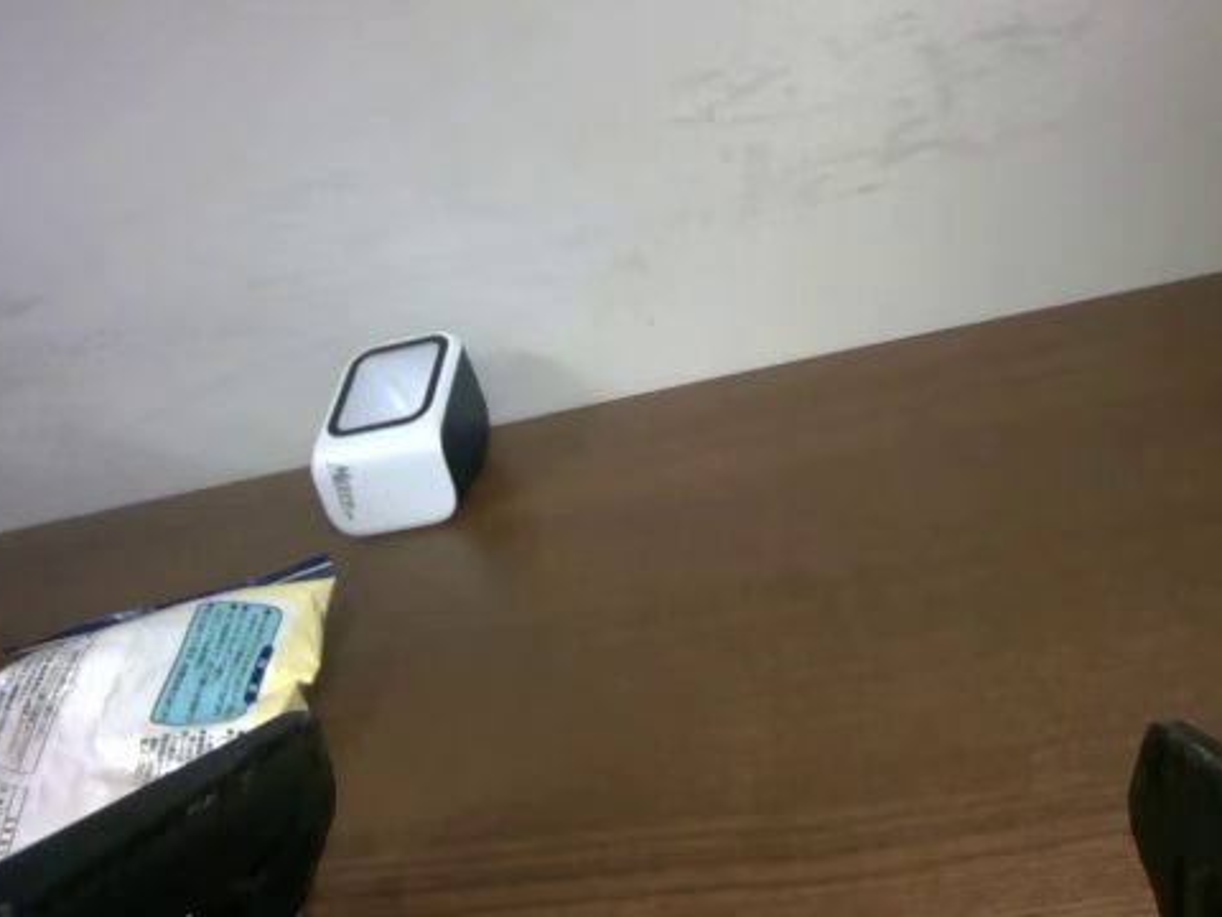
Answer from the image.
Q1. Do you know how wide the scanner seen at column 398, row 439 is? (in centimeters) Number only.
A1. 12

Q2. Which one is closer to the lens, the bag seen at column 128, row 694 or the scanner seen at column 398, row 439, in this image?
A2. bag

